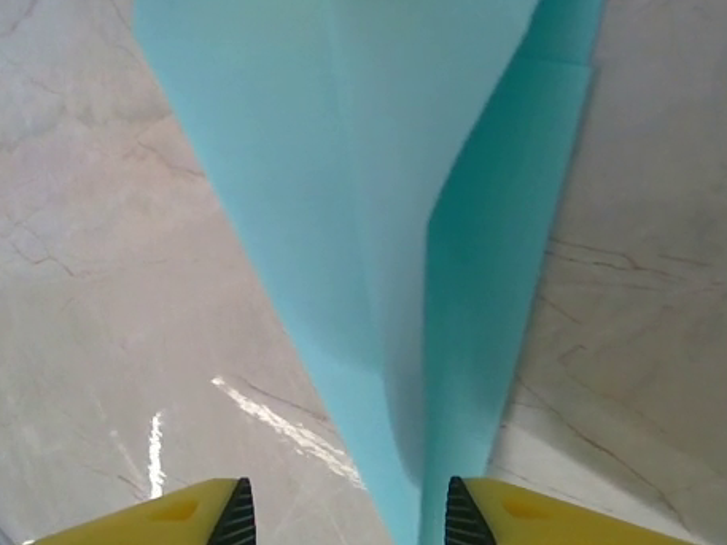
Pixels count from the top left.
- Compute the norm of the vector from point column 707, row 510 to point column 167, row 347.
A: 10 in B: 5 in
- B: 5 in
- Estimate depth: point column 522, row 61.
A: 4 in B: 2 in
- A: 4 in
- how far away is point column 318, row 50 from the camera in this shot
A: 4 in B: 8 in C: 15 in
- A: 4 in
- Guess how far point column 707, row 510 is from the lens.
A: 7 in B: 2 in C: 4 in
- C: 4 in
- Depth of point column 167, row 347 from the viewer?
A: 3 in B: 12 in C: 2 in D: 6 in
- D: 6 in
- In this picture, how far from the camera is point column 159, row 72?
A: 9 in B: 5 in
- B: 5 in
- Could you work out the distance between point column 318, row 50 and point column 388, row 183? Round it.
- 1 in
